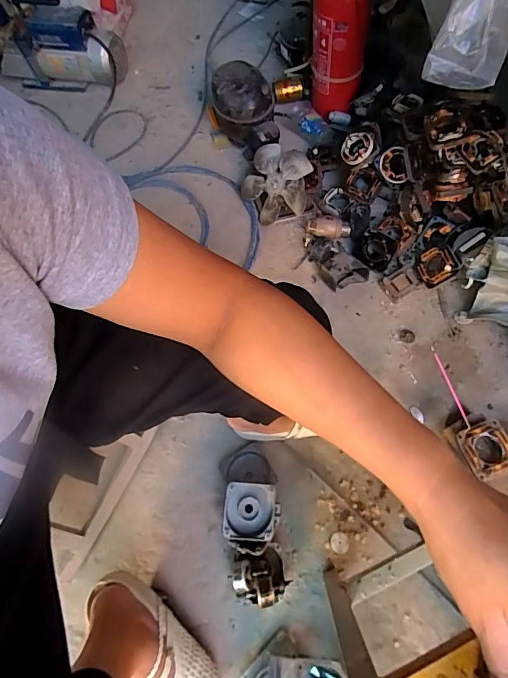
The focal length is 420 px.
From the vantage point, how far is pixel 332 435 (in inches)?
12.55

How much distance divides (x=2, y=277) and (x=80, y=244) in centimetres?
3.9

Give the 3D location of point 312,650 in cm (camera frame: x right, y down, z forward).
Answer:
(9.6, 47.0, 74.6)

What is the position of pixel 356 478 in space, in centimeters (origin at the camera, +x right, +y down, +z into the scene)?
(19.2, 24.2, 81.5)

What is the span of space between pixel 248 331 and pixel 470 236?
0.722 m

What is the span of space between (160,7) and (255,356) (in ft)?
4.917

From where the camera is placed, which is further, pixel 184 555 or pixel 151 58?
pixel 151 58

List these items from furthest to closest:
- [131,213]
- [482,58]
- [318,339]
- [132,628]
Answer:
[132,628] → [482,58] → [318,339] → [131,213]

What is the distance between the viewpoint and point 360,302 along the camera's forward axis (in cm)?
92.2

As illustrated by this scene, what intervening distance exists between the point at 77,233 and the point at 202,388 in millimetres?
240

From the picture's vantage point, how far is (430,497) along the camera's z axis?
0.284 m

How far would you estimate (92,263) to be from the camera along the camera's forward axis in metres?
0.230

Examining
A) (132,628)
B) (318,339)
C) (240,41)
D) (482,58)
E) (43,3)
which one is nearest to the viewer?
(318,339)

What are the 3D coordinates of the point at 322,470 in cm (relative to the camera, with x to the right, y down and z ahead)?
(13.0, 22.9, 82.3)

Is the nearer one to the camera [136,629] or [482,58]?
[482,58]

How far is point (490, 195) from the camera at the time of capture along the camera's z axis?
2.736 ft

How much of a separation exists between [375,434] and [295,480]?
555mm

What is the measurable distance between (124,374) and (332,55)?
884 mm

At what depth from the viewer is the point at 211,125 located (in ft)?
3.509

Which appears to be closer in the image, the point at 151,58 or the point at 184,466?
the point at 184,466

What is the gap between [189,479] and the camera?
2.763 ft

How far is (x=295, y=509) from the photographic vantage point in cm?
80.8

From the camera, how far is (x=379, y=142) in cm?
87.6
